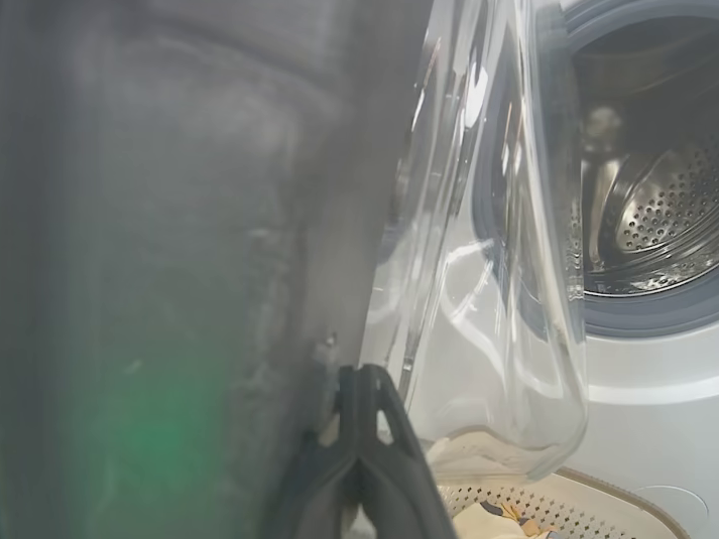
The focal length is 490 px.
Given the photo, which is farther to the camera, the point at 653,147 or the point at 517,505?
the point at 517,505

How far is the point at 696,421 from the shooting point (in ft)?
1.736

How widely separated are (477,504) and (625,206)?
37.2 centimetres

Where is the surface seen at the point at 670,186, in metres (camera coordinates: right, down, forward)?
(0.305, -0.081, 0.487)

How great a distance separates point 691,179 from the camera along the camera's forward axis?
477mm

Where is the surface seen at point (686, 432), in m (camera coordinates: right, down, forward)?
(0.376, 0.187, 0.539)

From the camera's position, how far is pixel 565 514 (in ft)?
1.889

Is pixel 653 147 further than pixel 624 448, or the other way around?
pixel 624 448

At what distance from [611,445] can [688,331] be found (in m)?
0.165

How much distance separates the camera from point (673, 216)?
49.5cm

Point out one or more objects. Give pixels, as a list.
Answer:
- door [131, 291]

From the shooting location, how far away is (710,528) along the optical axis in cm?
58.2

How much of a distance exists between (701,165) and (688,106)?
5.8 cm

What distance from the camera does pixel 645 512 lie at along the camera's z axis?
533mm

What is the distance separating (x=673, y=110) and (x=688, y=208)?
0.097 metres

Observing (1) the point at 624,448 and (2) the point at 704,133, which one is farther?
(1) the point at 624,448

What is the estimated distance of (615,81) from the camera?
0.457 meters

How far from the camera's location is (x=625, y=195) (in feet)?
1.655
